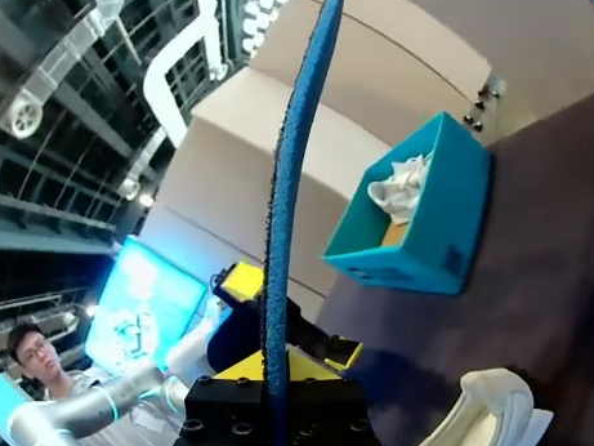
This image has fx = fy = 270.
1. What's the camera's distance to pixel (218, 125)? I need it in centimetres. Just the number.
163.1
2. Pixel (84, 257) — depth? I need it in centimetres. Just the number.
447.8
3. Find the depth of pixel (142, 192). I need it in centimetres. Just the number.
531.6
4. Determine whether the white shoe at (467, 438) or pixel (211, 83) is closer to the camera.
white shoe at (467, 438)
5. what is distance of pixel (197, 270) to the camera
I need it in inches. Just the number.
73.7
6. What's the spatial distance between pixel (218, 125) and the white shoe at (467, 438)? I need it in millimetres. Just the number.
1821
